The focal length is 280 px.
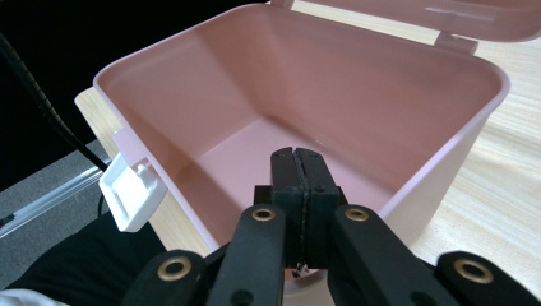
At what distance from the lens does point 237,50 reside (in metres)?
0.27

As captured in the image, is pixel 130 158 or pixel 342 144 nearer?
pixel 130 158

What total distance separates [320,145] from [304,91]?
0.06 m

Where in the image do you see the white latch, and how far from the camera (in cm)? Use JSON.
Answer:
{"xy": [130, 191], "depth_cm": 14.0}

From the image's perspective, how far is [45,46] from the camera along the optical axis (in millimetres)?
858

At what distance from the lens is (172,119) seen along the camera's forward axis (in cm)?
25.9

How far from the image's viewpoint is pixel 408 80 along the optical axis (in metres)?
0.18

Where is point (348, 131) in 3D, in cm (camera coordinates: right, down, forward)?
(7.1, -1.9, 24.9)

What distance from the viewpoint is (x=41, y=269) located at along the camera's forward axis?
1.091 feet

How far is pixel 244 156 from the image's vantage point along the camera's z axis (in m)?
0.30

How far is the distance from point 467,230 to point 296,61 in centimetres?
19.3

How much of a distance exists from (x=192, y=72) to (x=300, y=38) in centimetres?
10.0

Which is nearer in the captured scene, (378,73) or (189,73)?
(378,73)

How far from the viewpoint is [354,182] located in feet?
0.81

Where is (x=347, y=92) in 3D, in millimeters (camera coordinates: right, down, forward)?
(63, -49, 224)

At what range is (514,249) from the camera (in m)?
0.19

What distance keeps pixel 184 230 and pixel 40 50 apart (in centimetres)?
96.6

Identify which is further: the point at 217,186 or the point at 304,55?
the point at 217,186
